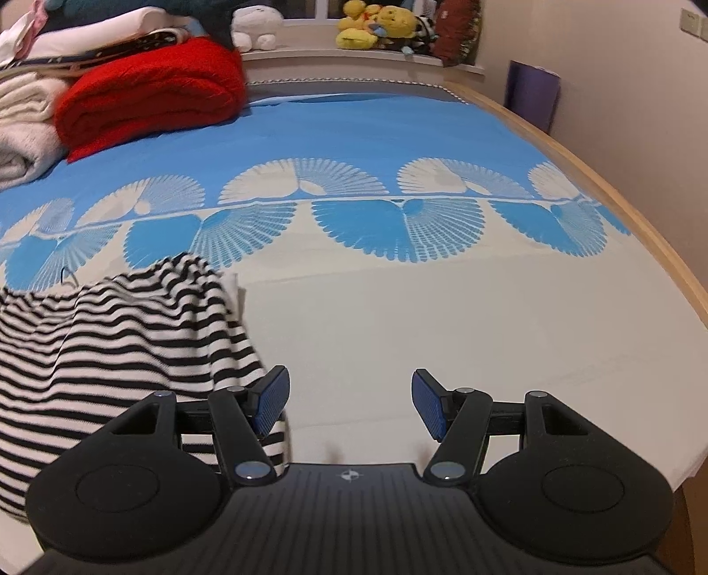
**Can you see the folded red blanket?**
Yes.

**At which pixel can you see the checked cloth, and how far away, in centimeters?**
I can't answer that: there isn't a checked cloth in the photo.

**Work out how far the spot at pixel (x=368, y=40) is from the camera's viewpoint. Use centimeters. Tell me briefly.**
Estimated at 107.8 centimeters.

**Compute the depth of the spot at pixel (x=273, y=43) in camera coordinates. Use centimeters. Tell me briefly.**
Depth: 104.3 centimeters.

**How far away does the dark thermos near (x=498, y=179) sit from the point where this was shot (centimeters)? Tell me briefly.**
The camera can't see the dark thermos from here.

